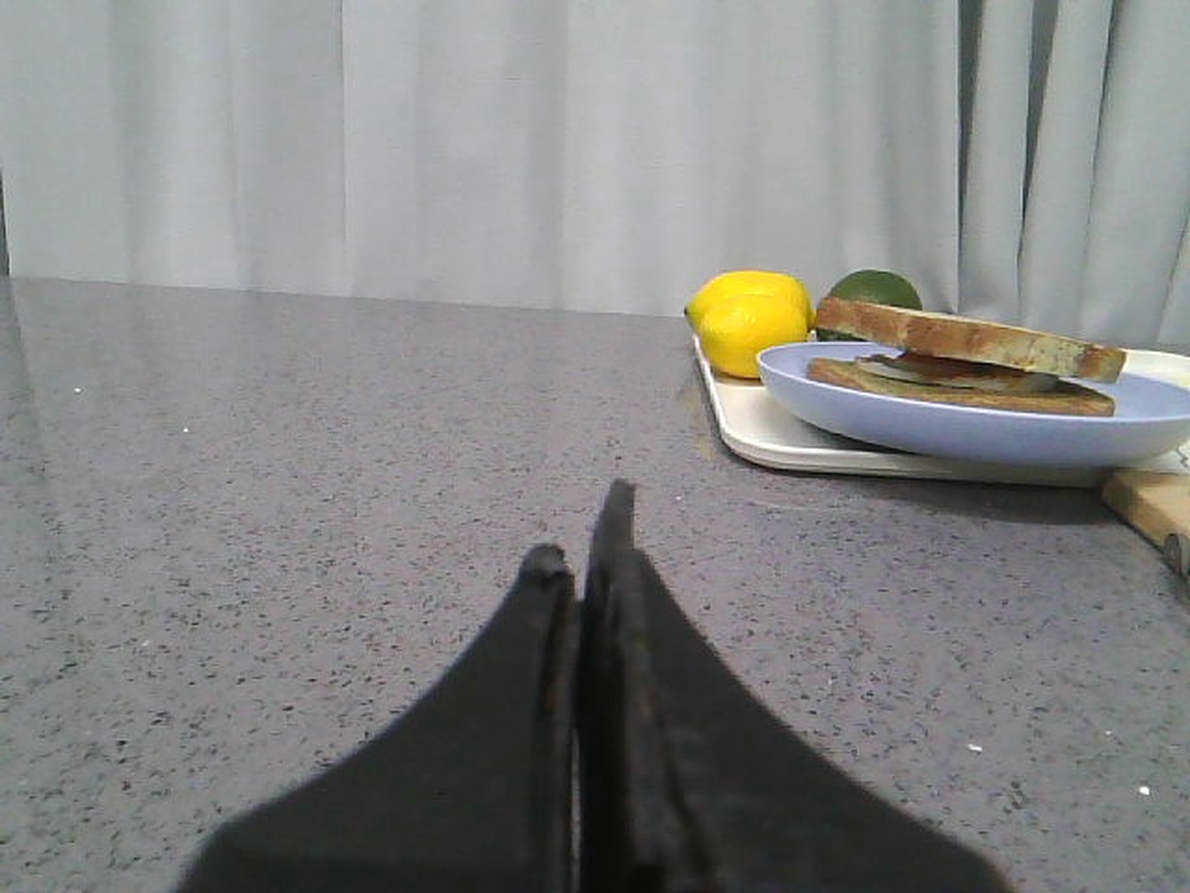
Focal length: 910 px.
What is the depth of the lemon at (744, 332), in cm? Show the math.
Real span ≈ 6.6 cm
Endpoints: (708, 362), (787, 299)
Span in pixels = √((787 - 708)² + (362 - 299)²) = 101 px
Depth = focal length × real span / span in pixels = 910 × 6.6 / 101 = 59.5 cm
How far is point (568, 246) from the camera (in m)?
0.777
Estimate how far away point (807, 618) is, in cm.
32.6
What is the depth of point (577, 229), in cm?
77.2
